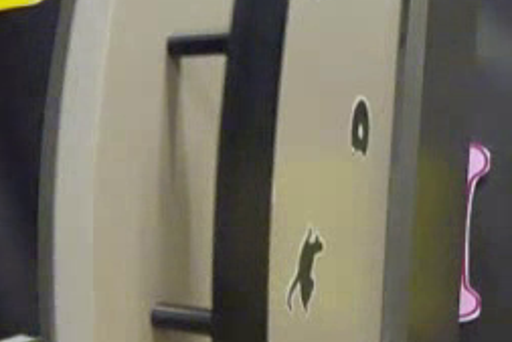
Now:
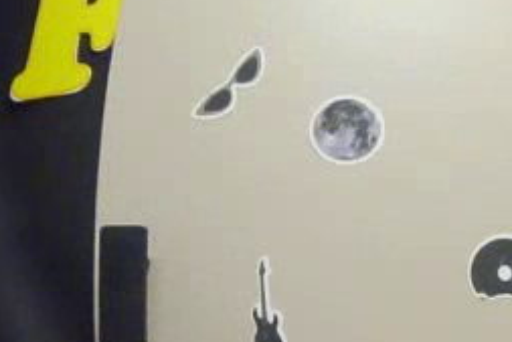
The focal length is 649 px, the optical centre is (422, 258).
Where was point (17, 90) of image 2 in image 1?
out of view
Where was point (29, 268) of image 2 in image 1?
out of view
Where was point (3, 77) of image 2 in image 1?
out of view
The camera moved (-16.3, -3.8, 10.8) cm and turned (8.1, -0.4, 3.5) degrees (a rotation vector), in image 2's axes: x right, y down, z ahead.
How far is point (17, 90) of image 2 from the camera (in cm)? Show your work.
In image 1: out of view, so can't triangulate
Estimated depth ≈ 91.1 cm
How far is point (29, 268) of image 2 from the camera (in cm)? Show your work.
In image 1: out of view, so can't triangulate
Estimated depth ≈ 88.9 cm
